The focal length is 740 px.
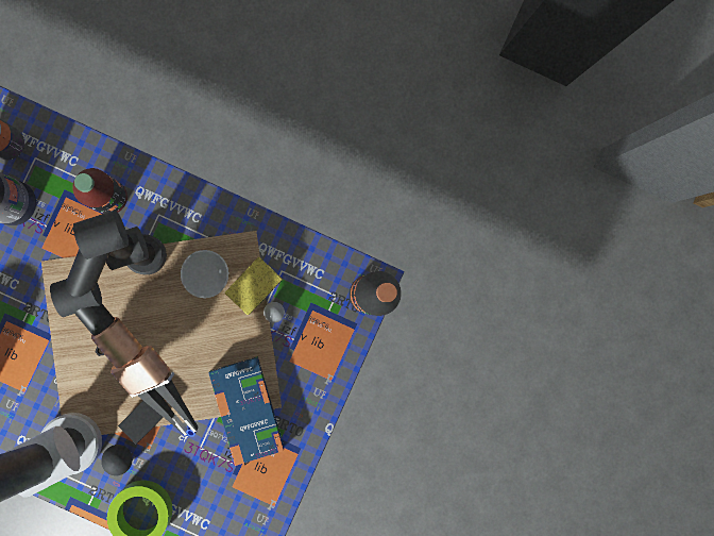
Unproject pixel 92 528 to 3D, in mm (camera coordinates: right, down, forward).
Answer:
(-798, 786, 2195)

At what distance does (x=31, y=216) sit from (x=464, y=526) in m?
1.585

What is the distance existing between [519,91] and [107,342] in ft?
5.387

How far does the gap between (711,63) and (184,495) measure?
2.087 m

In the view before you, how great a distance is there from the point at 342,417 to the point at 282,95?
1.018m

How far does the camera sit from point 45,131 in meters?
1.405

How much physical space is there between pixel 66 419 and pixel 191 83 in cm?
126.7

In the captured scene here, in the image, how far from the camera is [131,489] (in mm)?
1341

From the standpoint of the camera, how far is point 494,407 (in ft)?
7.583

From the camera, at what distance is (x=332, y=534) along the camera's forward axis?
2.253 metres

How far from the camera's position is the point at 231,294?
4.529ft

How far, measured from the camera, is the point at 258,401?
1.376m

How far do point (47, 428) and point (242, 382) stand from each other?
0.372 meters

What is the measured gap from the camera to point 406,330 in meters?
2.300

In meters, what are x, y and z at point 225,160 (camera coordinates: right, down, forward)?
(-0.409, -0.335, 2.279)

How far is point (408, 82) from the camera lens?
2337 mm

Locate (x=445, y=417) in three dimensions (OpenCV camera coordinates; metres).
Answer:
(0.273, 0.461, 2.298)

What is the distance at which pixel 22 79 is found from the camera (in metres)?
2.239
